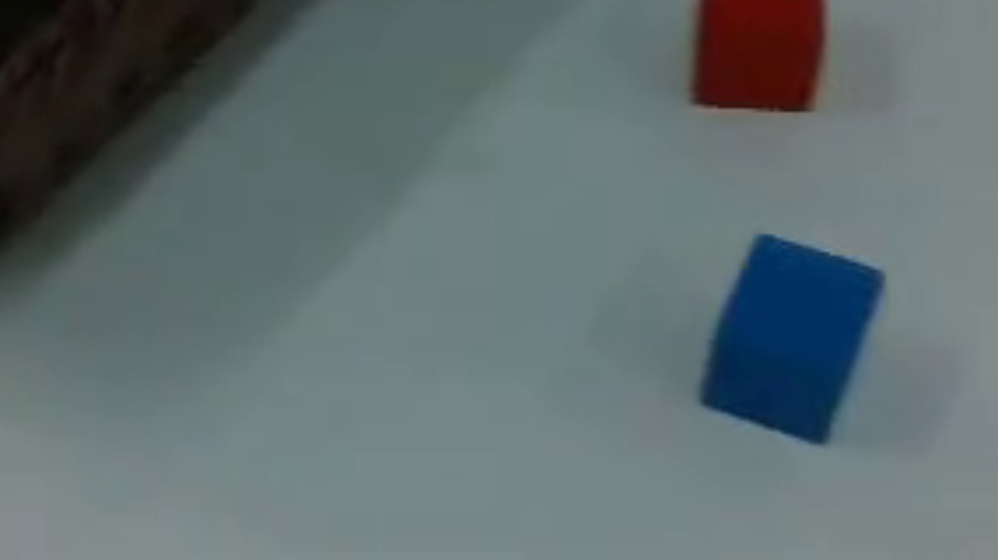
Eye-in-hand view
- Let's figure out how wide the small blue block @ (803, 306) is. Answer in cm. Roughly is fine.
- Maybe 3 centimeters.
- How far does the camera sit from the small blue block @ (803, 306)? Answer in cm. Roughly is fine.
- Depth: 45 centimeters.
